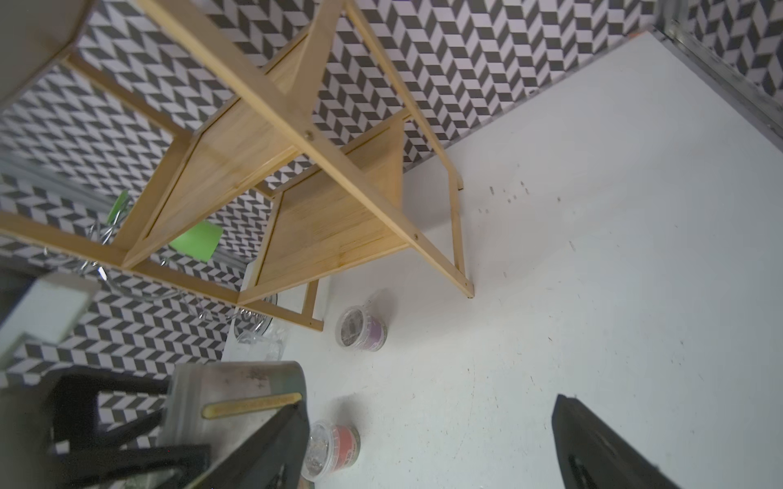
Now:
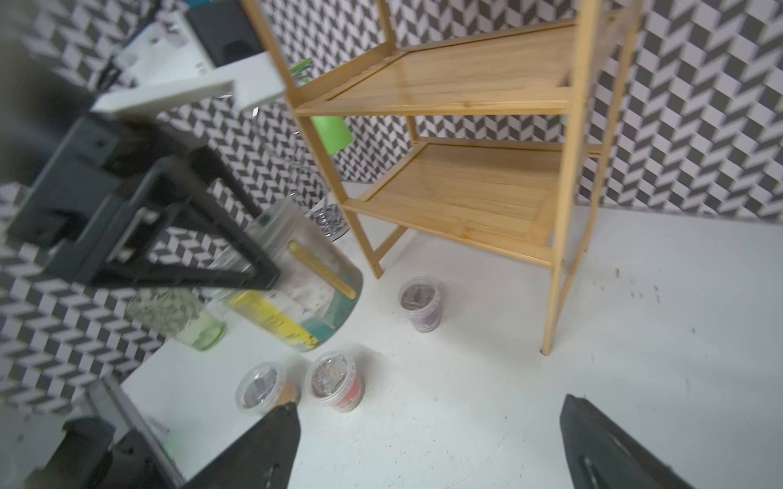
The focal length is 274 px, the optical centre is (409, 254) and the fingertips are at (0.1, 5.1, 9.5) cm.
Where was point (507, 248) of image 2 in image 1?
[374, 252]
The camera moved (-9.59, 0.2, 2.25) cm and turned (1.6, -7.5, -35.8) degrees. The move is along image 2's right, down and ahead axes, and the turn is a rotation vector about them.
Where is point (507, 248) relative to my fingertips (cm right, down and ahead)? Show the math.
Same point in image 1: (374, 252)
Lens distortion: small
Corrected for the turn = (374, 252) rotated by (-1.6, 7.5, 35.8) degrees = (413, 250)
Disparity in x = 413 - 507 = -94 px
Pixels from centre = 413 - 409 = 4 px
Depth = (focal length * move right - pixels from centre * move ahead) / disparity = (274 * (-9.59) - 4 * 2.25) / (-94) = (-2627.66 - 9) / (-94) = -2636.66 / (-94) = 28.0 cm
Right of the camera = (x - centre x) * depth / focal length = (507 - 409) * 28.0 / 274 = 10.0 cm
Down from the camera = (y - centre y) * depth / focal length = (248 - 254) * 28.0 / 274 = -0.6 cm
From the fingertips = (right, down, depth) - fingertips = (10.0, -0.6, 28.0) - (0.1, 5.1, 9.5) = (9.9, -5.7, 18.5) cm
Between the fingers? no
